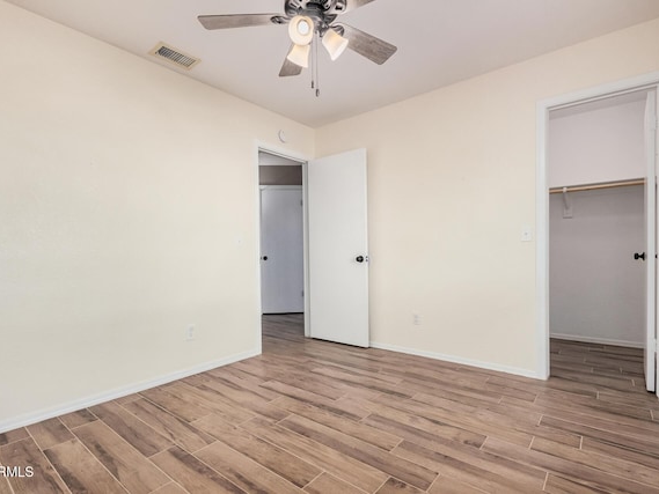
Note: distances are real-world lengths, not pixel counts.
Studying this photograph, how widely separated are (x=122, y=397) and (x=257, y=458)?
1.34 meters

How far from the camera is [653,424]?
2.00 meters

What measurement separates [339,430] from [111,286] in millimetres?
1842

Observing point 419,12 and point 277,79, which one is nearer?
point 419,12

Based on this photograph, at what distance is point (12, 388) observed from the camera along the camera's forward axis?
1991 millimetres

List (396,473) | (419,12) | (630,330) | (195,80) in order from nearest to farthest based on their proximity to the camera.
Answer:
(396,473)
(419,12)
(195,80)
(630,330)

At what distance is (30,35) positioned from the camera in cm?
207

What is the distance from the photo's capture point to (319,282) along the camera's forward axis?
4022 millimetres

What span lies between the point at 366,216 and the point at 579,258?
2.46 meters

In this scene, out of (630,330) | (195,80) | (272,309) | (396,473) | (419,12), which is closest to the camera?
(396,473)

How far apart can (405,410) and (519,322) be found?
129 centimetres

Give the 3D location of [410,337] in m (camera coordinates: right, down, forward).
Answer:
(0.81, 0.90, 3.44)

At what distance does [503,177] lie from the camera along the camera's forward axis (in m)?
2.89

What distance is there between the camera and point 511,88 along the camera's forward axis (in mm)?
2837

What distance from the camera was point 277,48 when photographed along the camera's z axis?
2496 mm

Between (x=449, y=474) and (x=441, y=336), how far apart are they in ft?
5.72

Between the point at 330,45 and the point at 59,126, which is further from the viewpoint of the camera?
the point at 59,126

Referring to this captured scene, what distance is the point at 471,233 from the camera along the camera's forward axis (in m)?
3.05

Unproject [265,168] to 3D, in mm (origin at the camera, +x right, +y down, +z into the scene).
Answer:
(-1077, -1326, 5735)

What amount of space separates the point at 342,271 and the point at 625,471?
2650mm

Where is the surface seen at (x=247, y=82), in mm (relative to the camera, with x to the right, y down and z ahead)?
(-727, -1450, 3000)

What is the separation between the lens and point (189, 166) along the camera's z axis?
2.90m

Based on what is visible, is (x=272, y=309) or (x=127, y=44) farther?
(x=272, y=309)
